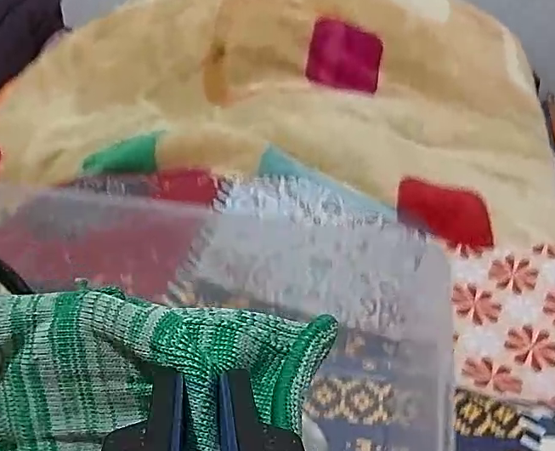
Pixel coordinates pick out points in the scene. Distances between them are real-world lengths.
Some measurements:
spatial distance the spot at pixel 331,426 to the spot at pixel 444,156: 36.7 cm
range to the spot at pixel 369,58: 58.6 cm
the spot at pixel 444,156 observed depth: 51.8 cm
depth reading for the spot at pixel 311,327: 13.3 cm
